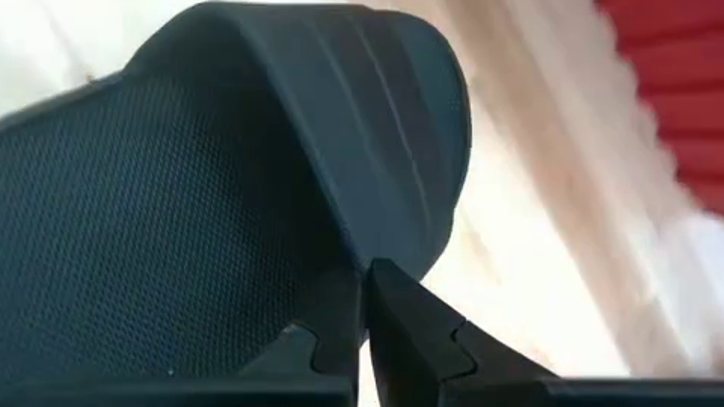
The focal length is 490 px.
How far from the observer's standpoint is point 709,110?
28.2cm

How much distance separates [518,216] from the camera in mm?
295

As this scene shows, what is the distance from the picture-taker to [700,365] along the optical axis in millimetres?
372

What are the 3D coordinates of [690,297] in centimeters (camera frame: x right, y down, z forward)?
(22.5, 6.5, 35.9)

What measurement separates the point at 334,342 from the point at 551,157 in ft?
0.862

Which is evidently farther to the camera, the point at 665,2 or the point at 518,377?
the point at 665,2

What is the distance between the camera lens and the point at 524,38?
28.1 centimetres

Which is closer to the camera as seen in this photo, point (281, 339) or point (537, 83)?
point (281, 339)

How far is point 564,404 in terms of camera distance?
37mm

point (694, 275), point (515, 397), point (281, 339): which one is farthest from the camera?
point (694, 275)

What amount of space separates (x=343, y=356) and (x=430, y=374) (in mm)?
11

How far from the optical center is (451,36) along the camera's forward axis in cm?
26.3

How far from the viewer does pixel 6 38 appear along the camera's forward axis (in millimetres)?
185

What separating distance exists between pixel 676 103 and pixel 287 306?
0.279m

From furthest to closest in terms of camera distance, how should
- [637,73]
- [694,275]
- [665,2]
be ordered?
[694,275], [637,73], [665,2]

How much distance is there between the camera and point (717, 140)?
29.4 cm

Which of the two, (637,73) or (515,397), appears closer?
(515,397)

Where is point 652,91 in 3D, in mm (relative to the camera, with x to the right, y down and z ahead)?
(172, -67, 305)

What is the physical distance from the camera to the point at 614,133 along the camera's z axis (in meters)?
0.315

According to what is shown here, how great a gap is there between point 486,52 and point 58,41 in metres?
0.212

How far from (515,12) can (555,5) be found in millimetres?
28

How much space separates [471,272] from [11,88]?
9.66 inches

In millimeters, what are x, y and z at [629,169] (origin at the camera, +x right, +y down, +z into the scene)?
(168, -22, 324)
